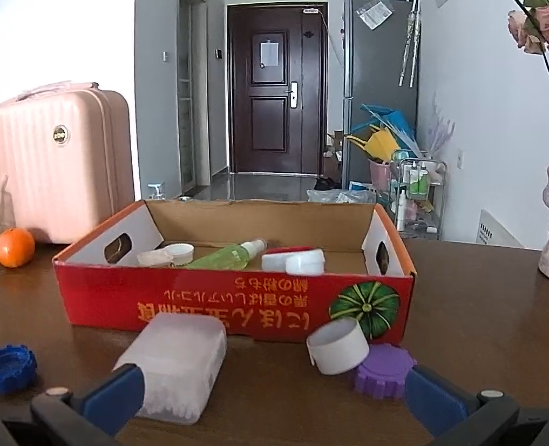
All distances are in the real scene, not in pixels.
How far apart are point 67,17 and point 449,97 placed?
272.7 centimetres

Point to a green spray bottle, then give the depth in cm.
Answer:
[229,255], 46.2 cm

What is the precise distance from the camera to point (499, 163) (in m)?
1.264

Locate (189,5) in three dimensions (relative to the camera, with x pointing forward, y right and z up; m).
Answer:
(3.643, -0.855, 2.258)

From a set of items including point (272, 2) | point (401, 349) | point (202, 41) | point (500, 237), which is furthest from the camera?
point (272, 2)

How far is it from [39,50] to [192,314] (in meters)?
3.290

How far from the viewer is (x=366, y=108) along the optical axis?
2.837m

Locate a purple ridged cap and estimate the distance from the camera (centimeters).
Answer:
[383, 370], 27.8 centimeters

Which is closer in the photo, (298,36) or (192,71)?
(192,71)

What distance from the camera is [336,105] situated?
4568 millimetres

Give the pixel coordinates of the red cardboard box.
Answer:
[232,302]

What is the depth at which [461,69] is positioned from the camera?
5.543 feet

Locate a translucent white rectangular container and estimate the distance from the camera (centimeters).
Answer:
(178,364), 25.0 centimeters

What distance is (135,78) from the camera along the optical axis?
2663 millimetres

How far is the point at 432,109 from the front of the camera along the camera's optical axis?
2.333 m

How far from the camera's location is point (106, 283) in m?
0.338

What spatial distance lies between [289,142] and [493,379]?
464.6cm

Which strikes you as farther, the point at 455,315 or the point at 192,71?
the point at 192,71

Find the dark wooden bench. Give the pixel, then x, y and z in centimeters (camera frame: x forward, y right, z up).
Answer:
(491, 370), at (29.3, 18.8, -12.1)

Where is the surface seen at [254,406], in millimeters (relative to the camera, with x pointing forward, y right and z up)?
(265, -14, -130)

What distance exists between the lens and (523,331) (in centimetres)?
34.7

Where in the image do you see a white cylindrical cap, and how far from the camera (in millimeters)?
[337,345], 281 millimeters

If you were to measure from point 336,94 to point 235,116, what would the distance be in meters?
1.241
